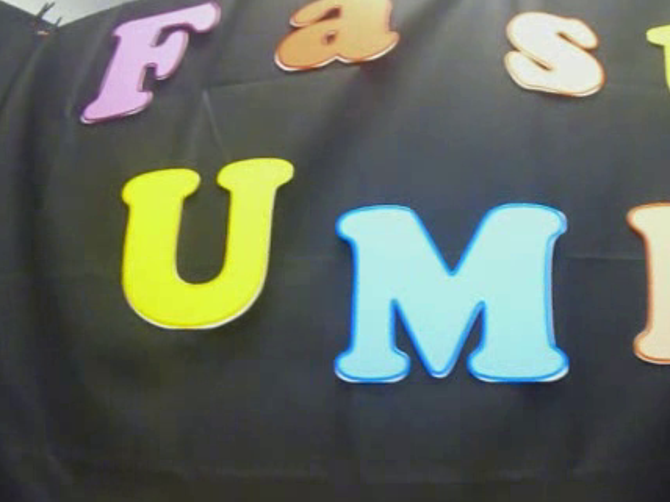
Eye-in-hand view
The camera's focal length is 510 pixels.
### How far back from the lens is point [562, 75]? Round it. Tell me briefly.
The camera depth at point [562, 75] is 0.79 meters.

### What's the distance from my viewpoint to point [533, 246]? Round it. Tell me briefly.
Point [533, 246] has a depth from the camera of 0.72 meters.

### what is distance of point [224, 276] to the camera
Round it. Tell me briefly.
Point [224, 276] has a depth from the camera of 0.77 meters.

### how far is point [562, 75] from point [533, 246] in real life
Round it. Tell me briefly.
Point [533, 246] and point [562, 75] are 0.38 meters apart.

### How far away from the viewer does point [576, 221] sit? Round it. Tell me briefly.
Point [576, 221] has a depth from the camera of 0.72 meters.

